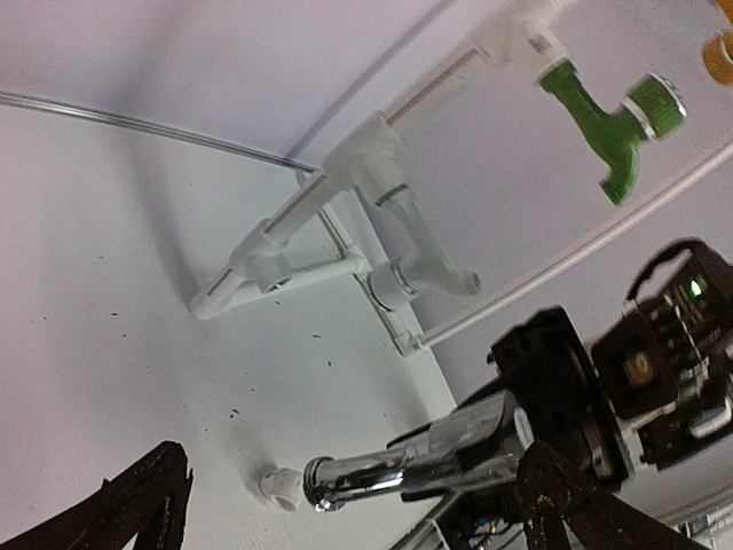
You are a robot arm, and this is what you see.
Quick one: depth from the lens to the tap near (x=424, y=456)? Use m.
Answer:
Close to 0.124 metres.
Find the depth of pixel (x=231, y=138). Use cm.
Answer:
Its depth is about 69.8 centimetres.
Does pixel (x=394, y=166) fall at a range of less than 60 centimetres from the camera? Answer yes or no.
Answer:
yes
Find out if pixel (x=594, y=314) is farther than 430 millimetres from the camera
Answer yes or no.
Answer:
yes
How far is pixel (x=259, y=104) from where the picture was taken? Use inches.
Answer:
About 25.9 inches.
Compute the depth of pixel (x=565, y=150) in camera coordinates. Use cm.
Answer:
68.2 centimetres, roughly.
